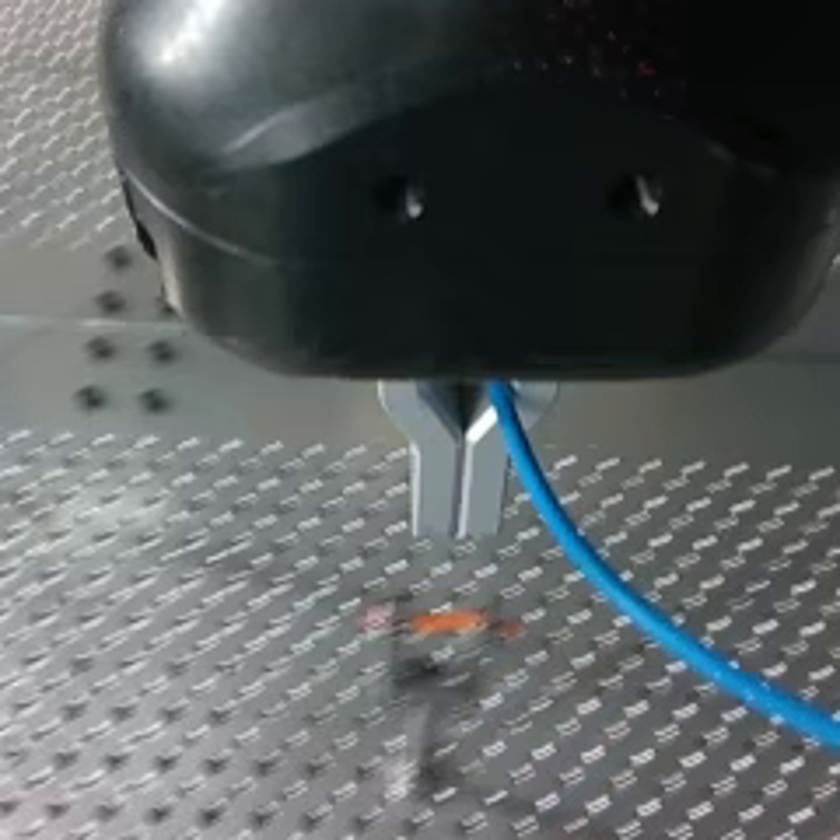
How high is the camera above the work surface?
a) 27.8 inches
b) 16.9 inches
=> b
